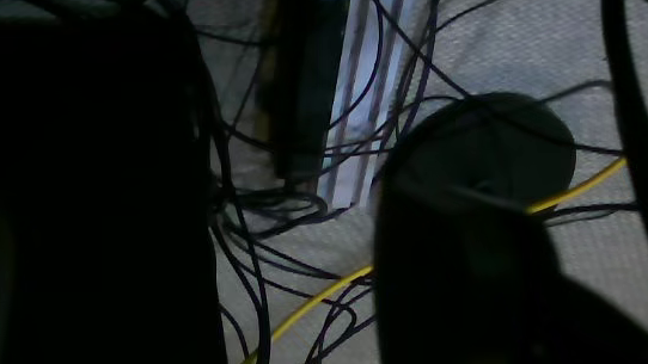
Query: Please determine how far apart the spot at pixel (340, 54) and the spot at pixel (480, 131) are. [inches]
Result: 7.5 in
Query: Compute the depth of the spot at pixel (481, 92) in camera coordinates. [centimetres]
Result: 71.2 cm
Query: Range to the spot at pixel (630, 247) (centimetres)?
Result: 88.0 cm
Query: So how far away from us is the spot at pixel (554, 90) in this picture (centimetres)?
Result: 73.1 cm
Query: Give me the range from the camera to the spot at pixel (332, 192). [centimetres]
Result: 71.2 cm
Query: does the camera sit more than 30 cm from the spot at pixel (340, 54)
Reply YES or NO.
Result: YES
